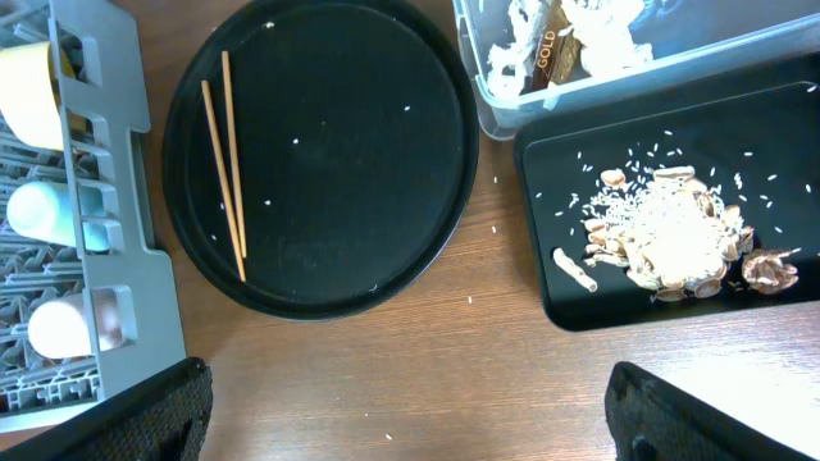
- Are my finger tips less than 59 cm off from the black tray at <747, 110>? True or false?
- true
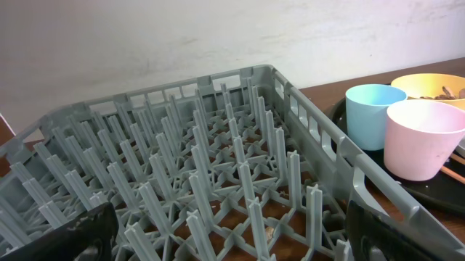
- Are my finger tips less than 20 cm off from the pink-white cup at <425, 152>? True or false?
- false
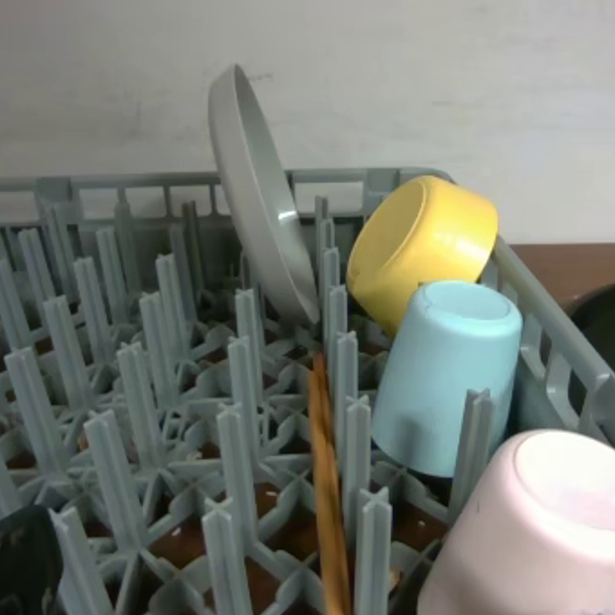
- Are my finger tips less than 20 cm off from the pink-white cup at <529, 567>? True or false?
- true
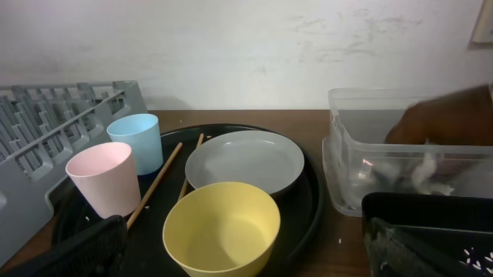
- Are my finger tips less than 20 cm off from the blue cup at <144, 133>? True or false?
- false
